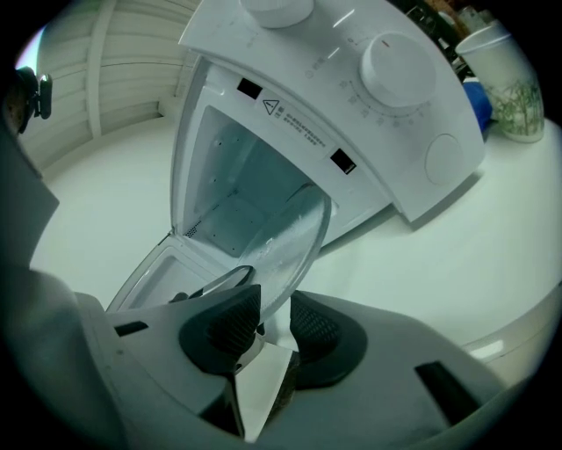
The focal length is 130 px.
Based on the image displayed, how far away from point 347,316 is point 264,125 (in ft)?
0.49

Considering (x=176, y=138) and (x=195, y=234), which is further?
(x=195, y=234)

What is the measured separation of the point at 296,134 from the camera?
97 millimetres

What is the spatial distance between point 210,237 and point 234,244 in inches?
2.75

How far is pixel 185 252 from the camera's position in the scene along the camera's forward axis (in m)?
0.27

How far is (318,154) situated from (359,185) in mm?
46

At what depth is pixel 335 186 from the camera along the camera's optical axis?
0.12 meters

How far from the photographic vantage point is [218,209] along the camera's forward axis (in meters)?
0.38

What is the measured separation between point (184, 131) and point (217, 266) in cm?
27.9

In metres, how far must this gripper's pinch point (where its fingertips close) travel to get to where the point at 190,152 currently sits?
0.18

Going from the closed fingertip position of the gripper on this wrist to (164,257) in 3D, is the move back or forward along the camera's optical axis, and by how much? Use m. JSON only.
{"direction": "forward", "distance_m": 0.126}

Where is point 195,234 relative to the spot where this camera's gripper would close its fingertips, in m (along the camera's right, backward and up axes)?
(-0.205, -0.192, 0.027)

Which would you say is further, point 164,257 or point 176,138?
point 164,257

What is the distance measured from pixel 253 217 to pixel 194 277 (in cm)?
26.8

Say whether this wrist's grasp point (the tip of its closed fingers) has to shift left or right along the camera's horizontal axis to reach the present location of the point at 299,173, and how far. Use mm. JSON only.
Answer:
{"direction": "right", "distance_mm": 60}

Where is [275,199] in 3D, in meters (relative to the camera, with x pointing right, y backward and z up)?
(-0.018, -0.454, 0.082)

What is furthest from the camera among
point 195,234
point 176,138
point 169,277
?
point 195,234

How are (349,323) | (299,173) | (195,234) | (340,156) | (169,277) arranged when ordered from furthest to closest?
1. (299,173)
2. (195,234)
3. (169,277)
4. (340,156)
5. (349,323)

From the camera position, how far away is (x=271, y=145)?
0.11 metres

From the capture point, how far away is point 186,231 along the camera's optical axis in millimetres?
280

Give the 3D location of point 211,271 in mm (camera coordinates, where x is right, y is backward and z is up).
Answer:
(-163, -284, -112)

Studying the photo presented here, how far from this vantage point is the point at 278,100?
83mm

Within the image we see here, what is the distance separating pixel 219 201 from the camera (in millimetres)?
388

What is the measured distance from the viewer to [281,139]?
0.10 m

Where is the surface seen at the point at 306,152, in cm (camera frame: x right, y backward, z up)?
(2.2, -10.4, 6.1)

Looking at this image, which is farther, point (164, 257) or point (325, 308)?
point (164, 257)

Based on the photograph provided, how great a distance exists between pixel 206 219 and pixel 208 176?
5.48 inches
